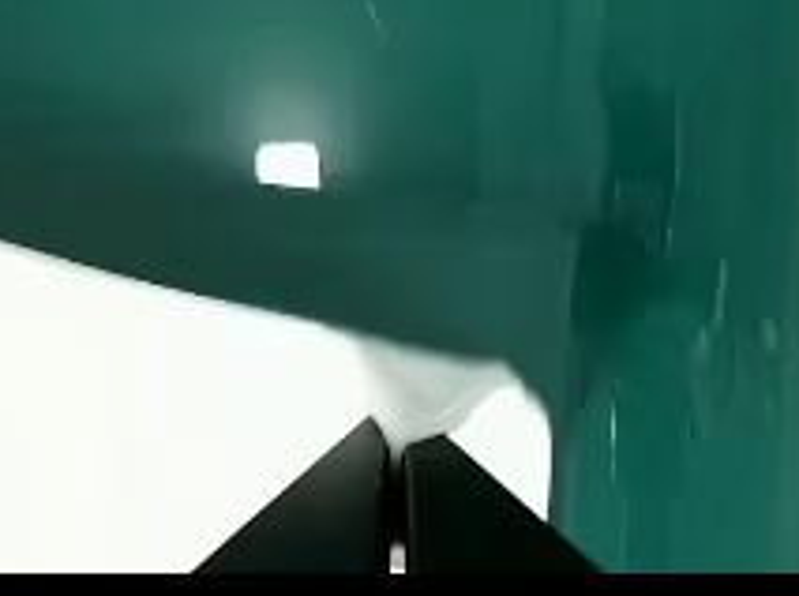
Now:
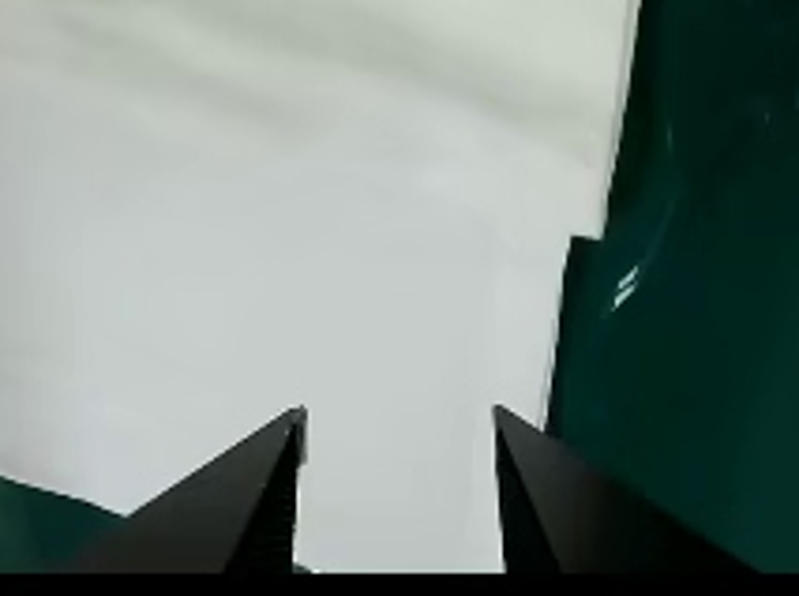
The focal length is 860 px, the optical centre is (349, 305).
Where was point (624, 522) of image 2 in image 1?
on the gripper
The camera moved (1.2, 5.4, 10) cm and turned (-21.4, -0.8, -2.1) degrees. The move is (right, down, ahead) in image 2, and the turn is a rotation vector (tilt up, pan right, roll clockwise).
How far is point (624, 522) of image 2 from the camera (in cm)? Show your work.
Same point in image 1: it moves with the camera, so can't triangulate
Depth by eye ≈ 11.9 cm
